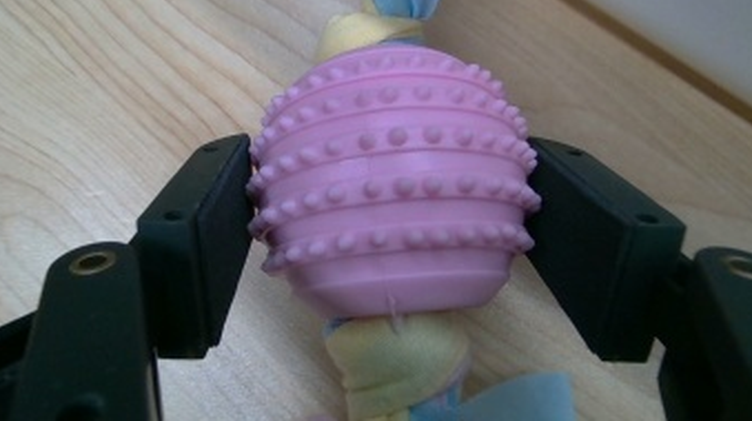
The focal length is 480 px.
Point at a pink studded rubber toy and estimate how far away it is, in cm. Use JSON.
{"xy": [395, 198], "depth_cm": 7.4}
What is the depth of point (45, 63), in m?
0.153
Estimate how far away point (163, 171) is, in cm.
14.0
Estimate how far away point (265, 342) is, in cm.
12.5
